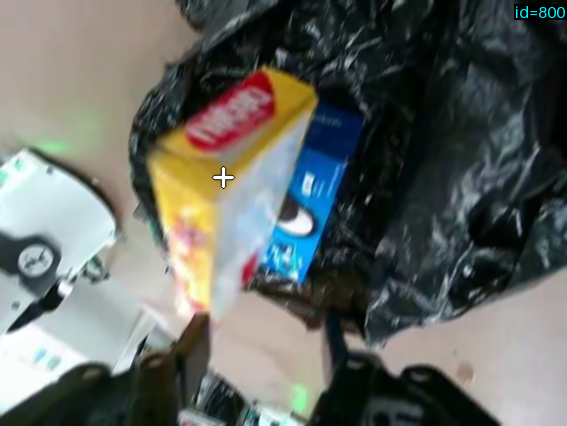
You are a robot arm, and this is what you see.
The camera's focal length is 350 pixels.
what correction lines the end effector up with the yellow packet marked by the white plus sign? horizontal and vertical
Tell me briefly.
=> Translate 1.6cm to the left and 6.8cm up.
